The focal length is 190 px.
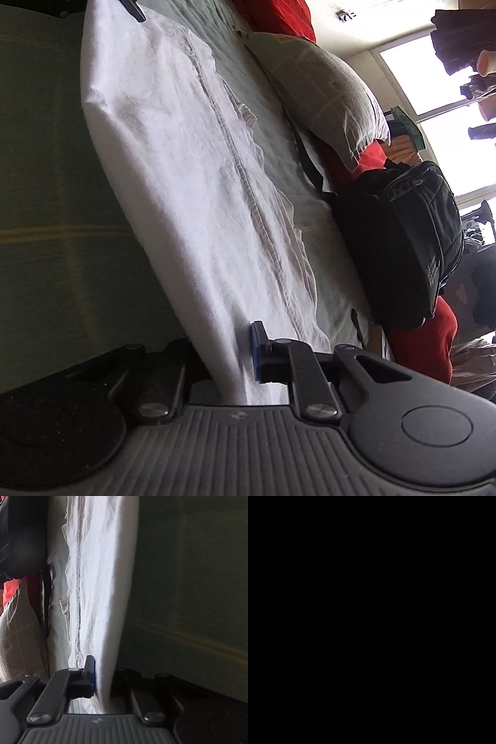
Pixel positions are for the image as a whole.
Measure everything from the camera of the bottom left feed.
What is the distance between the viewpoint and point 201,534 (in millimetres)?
103

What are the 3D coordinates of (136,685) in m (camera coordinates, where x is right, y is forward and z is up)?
(0.006, 0.090, -0.031)

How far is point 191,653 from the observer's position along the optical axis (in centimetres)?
11.4

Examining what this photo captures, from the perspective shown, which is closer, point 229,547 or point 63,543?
point 229,547

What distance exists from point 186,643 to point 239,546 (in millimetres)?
66

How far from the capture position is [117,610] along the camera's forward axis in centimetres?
10.0

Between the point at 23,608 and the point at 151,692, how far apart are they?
0.584 meters

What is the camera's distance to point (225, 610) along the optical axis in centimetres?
9.5

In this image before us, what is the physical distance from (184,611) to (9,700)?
0.107 metres

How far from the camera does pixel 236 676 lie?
0.088 metres

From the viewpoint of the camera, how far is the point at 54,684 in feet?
0.274

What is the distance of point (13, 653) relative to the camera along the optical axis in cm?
56.7

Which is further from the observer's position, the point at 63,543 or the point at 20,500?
the point at 20,500

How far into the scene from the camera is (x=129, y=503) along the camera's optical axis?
0.088 metres

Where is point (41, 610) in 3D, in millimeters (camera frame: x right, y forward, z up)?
(-273, 611, 31)

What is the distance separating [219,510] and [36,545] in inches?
21.67
